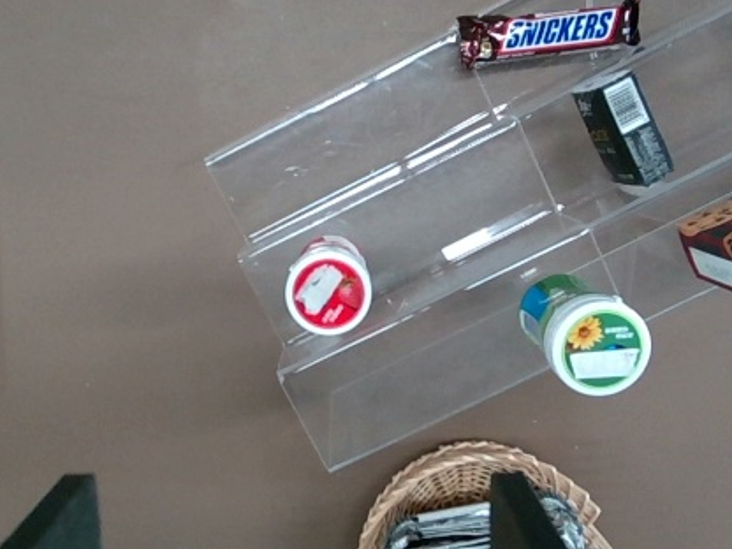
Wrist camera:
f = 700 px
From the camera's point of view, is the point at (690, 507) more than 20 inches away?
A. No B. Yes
B. Yes
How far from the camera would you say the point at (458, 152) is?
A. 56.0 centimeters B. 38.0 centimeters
A. 56.0 centimeters
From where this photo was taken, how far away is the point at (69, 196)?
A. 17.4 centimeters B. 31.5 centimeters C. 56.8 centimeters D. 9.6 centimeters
C. 56.8 centimeters
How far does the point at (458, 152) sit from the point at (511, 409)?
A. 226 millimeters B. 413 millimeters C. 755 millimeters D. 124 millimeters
A. 226 millimeters
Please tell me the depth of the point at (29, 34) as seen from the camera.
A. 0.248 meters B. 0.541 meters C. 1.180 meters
B. 0.541 meters
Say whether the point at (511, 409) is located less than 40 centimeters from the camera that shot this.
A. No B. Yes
A. No
